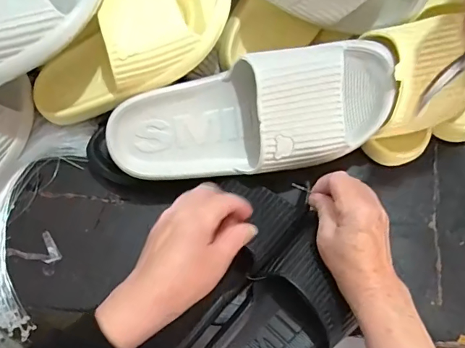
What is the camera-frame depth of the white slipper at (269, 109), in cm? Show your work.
Edges: (105, 133), (396, 94)
Actual size parallel to the image plane ≈ 29.2 cm
Size in the image = √((396 − 105)² + (133 − 94)²) = 294 px
Focal length ≈ 440 px
Distance = focal length × actual size ÷ size in the image = 440 × 29.2 ÷ 294 = 43.7 cm
